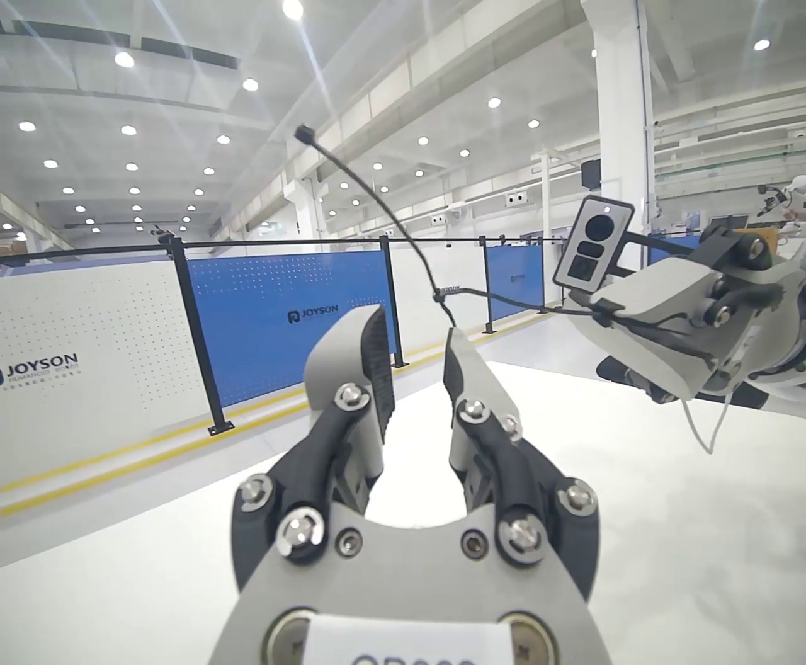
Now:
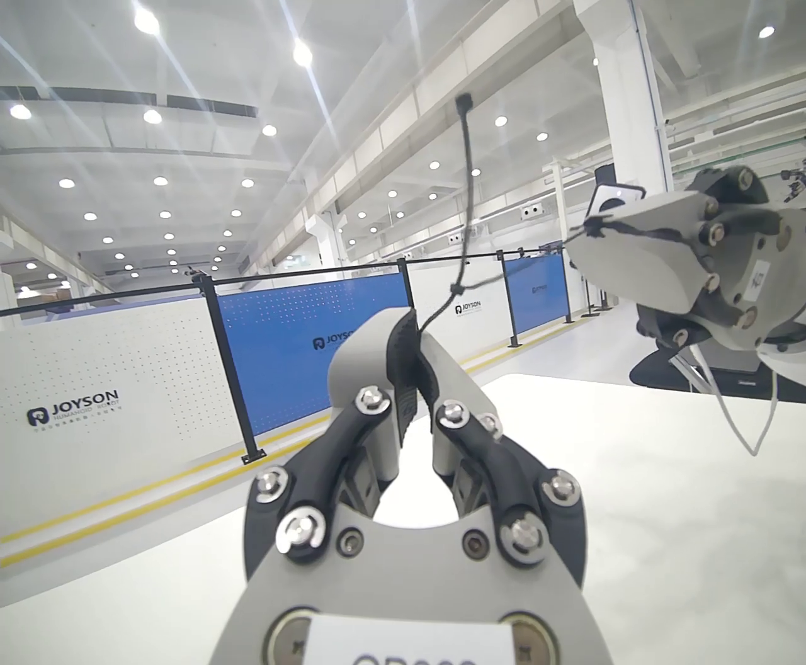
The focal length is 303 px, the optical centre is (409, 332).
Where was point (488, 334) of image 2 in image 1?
[465, 319]
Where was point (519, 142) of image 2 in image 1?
[510, 126]
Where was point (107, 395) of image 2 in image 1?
[66, 358]
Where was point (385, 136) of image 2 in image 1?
[374, 105]
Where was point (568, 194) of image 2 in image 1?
[554, 186]
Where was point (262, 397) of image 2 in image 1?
[232, 368]
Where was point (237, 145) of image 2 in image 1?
[215, 97]
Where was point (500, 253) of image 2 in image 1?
[482, 239]
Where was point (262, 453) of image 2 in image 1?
[229, 425]
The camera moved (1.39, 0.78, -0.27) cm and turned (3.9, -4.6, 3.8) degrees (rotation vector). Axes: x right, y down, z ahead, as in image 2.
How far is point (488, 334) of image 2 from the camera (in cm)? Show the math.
In image 1: (465, 319)
Lens distortion: small
Without the rotation = (465, 319) rotated by (-3.9, 4.6, -3.8) degrees = (490, 335)
Parallax in x = 490 − 488 = 2 px, too small to triangulate
Depth ≈ 334.0 cm
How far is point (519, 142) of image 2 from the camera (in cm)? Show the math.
In image 1: (510, 126)
Lens distortion: small
Without the rotation = (510, 126) rotated by (-3.9, 4.6, -3.8) degrees = (520, 143)
Parallax in x = 520 − 519 = 1 px, too small to triangulate
Depth ≈ 527.9 cm
